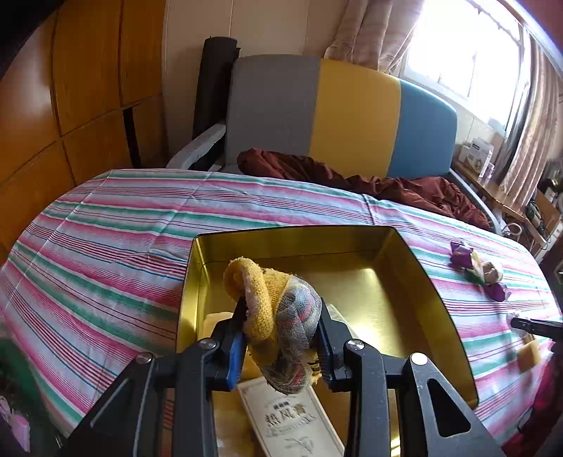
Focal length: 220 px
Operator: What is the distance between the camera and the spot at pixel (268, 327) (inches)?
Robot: approximately 3.4 in
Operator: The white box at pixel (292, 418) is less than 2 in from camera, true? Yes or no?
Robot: no
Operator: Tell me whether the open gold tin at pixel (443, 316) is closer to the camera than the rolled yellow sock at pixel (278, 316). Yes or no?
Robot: no
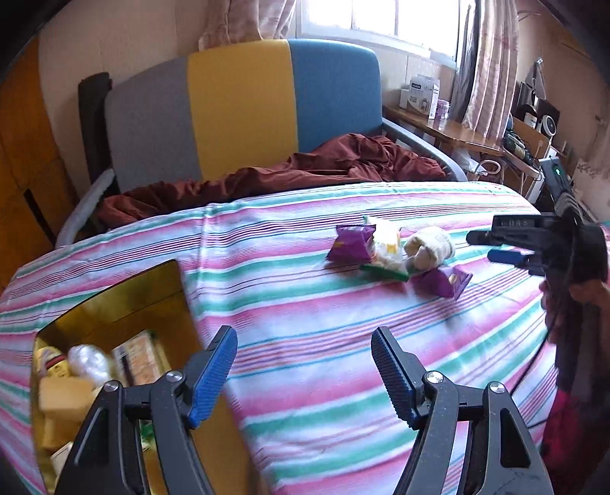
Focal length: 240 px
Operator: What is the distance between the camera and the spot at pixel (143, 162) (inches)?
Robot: approximately 26.5 in
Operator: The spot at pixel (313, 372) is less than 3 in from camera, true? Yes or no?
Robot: no
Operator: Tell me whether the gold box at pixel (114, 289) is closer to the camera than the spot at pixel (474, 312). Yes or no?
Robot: yes
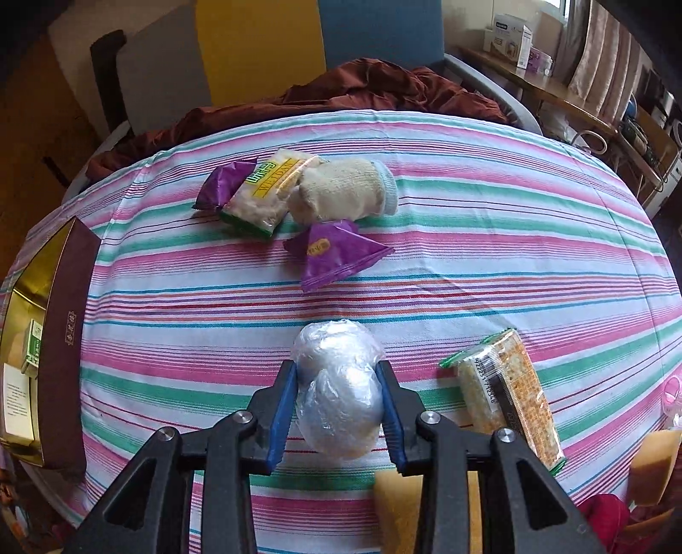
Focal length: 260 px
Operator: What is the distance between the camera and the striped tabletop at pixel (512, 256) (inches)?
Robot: approximately 6.9 in
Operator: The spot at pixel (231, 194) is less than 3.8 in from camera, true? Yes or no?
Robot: no
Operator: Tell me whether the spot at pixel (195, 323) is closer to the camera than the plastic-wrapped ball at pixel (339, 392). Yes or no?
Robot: no
